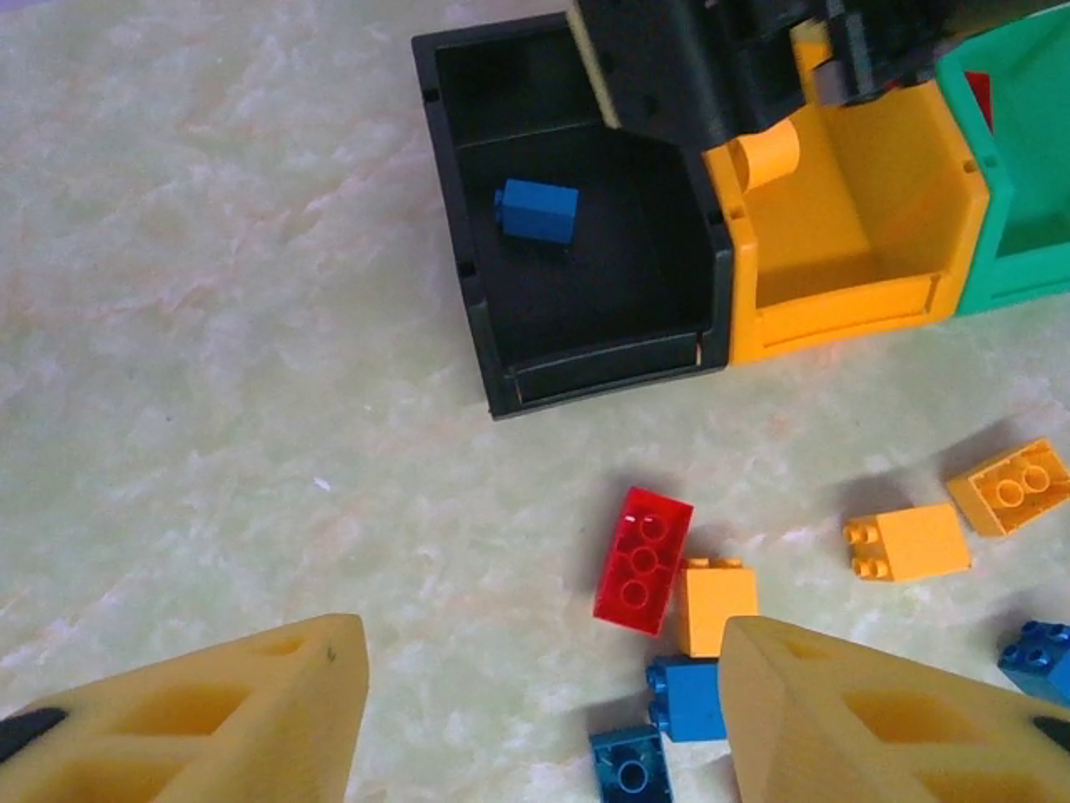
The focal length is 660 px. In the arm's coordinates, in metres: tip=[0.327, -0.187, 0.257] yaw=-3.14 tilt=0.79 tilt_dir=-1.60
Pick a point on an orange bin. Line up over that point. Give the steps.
Orange bin: pixel (856, 243)
Going straight down, the gripper lands at: (529, 592)
Offset right in the picture: about 0.183 m
Offset up in the picture: about 0.193 m
Picture right, in the arm's axes = (cos(yaw), sin(yaw)) = (cos(-3.14), sin(-3.14)) = (-1.000, -0.002)
Picture up, in the arm's axes = (-sin(yaw), cos(yaw)) = (0.002, -1.000)
Move = offset right * picture right + offset up * picture up = 0.183 * (-1.000, -0.002) + 0.193 * (0.002, -1.000) = (-0.183, -0.193) m
Goal = tip + move = (0.327, -0.187) + (-0.183, -0.193) = (0.144, -0.380) m
Length of the move = sqrt((-0.183)^2 + (-0.193)^2) = 0.266 m
Lined up already (within 0.02 m)? 0.266 >= 0.02, so no
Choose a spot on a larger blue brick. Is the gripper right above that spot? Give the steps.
Larger blue brick: pixel (629, 756)
Going straight down, the gripper lands at: (529, 592)
Offset right in the picture: about 0.047 m
Offset up in the picture: about -0.071 m
Picture right, in the arm's axes = (cos(yaw), sin(yaw)) = (cos(-3.14), sin(-3.14)) = (-1.000, -0.002)
Picture up, in the arm's axes = (-sin(yaw), cos(yaw)) = (0.002, -1.000)
Move = offset right * picture right + offset up * picture up = 0.047 * (-1.000, -0.002) + (-0.071) * (0.002, -1.000) = (-0.047, 0.071) m
Goal = tip + move = (0.327, -0.187) + (-0.047, 0.071) = (0.280, -0.116) m
Length of the move = sqrt((-0.047)^2 + 0.071^2) = 0.085 m
Lined up (within 0.02 m)? 0.085 >= 0.02, so no
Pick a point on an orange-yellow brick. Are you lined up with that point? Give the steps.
Orange-yellow brick: pixel (719, 589)
Going straight down, the gripper lands at: (529, 592)
Offset right in the picture: about 0.087 m
Offset up in the picture: about 0.003 m
Picture right, in the arm's axes = (cos(yaw), sin(yaw)) = (cos(-3.14), sin(-3.14)) = (-1.000, -0.002)
Picture up, in the arm's axes = (-sin(yaw), cos(yaw)) = (0.002, -1.000)
Move = offset right * picture right + offset up * picture up = 0.087 * (-1.000, -0.002) + 0.003 * (0.002, -1.000) = (-0.087, -0.003) m
Goal = tip + move = (0.327, -0.187) + (-0.087, -0.003) = (0.240, -0.190) m
Length of the move = sqrt((-0.087)^2 + (-0.003)^2) = 0.087 m
Lined up (within 0.02 m)? 0.087 >= 0.02, so no
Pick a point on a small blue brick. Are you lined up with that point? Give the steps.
Small blue brick: pixel (532, 209)
Going straight down, the gripper lands at: (529, 592)
Offset right in the picture: about -0.002 m
Offset up in the picture: about 0.191 m
Picture right, in the arm's axes = (cos(yaw), sin(yaw)) = (cos(-3.14), sin(-3.14)) = (-1.000, -0.002)
Picture up, in the arm's axes = (-sin(yaw), cos(yaw)) = (0.002, -1.000)
Move = offset right * picture right + offset up * picture up = -0.002 * (-1.000, -0.002) + 0.191 * (0.002, -1.000) = (0.002, -0.191) m
Goal = tip + move = (0.327, -0.187) + (0.002, -0.191) = (0.329, -0.378) m
Length of the move = sqrt(0.002^2 + (-0.191)^2) = 0.191 m
Lined up (within 0.02 m)? 0.191 >= 0.02, so no
